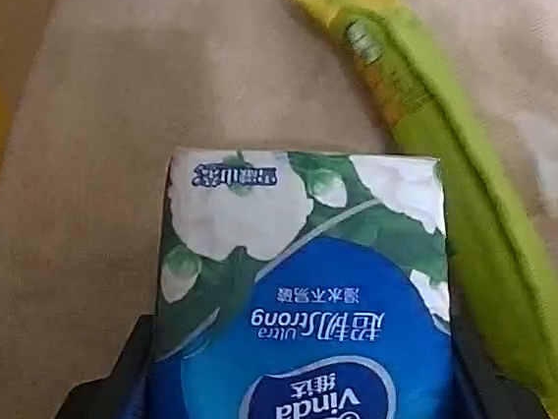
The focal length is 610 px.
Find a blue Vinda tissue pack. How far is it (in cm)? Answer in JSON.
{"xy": [299, 386], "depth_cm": 9.5}
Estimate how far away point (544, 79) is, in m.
0.188
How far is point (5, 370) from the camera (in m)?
0.134
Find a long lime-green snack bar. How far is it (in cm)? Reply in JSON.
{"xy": [528, 324], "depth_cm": 13.4}
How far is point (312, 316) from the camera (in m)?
0.100
